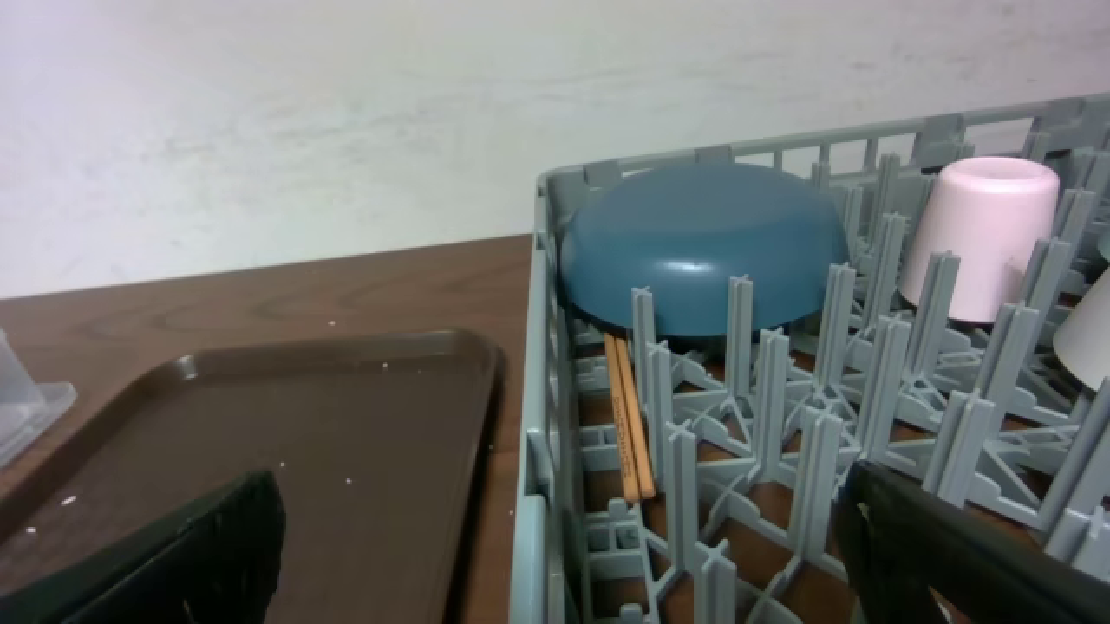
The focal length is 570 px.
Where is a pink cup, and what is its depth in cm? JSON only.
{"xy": [989, 215], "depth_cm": 31.6}
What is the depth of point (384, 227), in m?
0.62
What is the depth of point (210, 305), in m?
0.58
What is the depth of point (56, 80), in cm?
54.6
